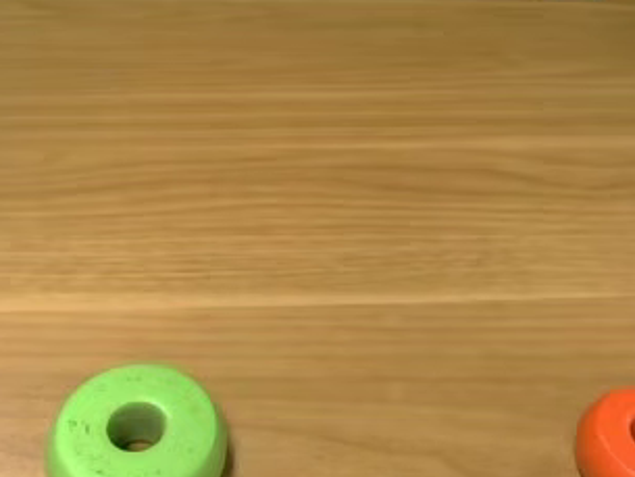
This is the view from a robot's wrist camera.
Tell me how far into the scene the point at (98, 123) sits, measured from the camera. Measure in mm.
Around 400 mm.
depth of the point at (171, 417)
Measure in mm.
Around 247 mm.
What's the z-distance of the point at (563, 250) from the camera? Measure in mm.
Around 356 mm.
How far off is the point at (209, 298) from whoever took this picture? Measure in mm.
Around 315 mm.
Estimate how far from the lens the point at (569, 119) is. Measure in mm.
Around 442 mm.
What's the depth of the point at (471, 13) in this frame? Measure in mm.
Around 542 mm.
